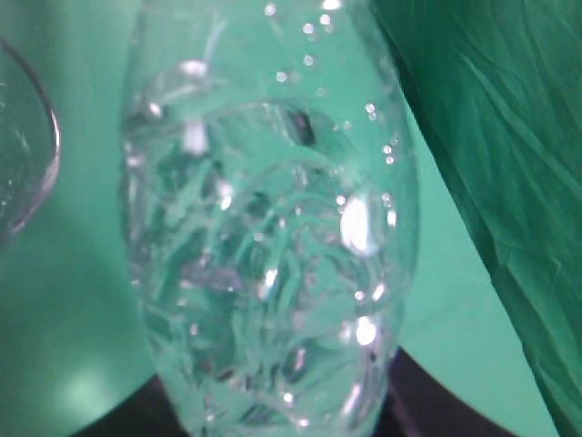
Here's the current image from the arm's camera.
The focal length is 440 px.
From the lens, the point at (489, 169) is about 0.398 m away.
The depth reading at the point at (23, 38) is 0.230 m.
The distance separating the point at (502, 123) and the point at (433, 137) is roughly 0.063 m.
